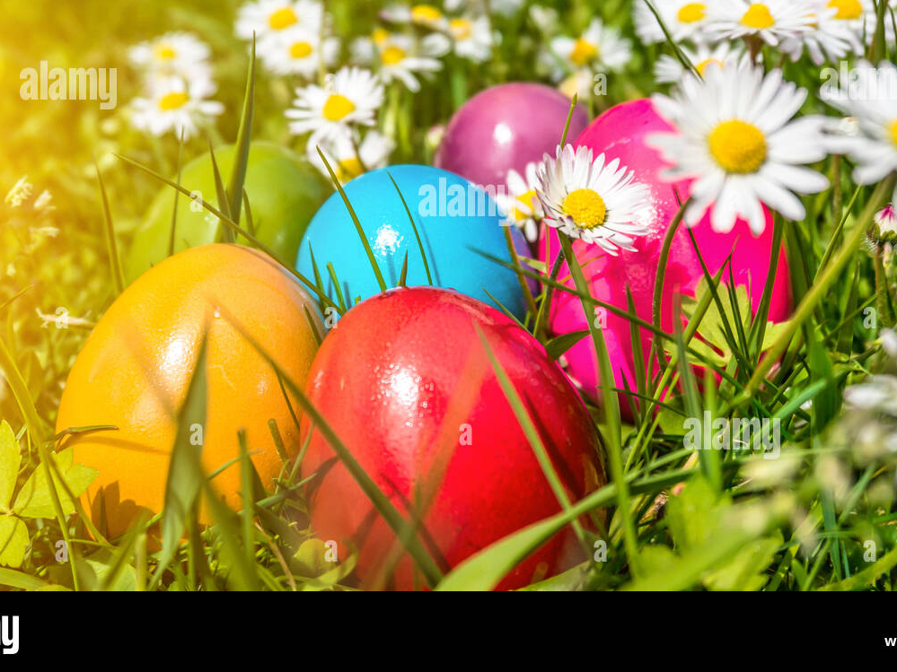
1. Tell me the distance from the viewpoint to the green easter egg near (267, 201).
approx. 24.6 cm
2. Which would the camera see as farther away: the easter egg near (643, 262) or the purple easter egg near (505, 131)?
the purple easter egg
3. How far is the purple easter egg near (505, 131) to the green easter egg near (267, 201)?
approx. 5.4 cm
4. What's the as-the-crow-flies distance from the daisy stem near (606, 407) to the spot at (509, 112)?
approx. 10.0 cm
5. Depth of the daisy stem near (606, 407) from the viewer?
approx. 17.0 cm
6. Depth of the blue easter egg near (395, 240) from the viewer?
approx. 22.2 cm
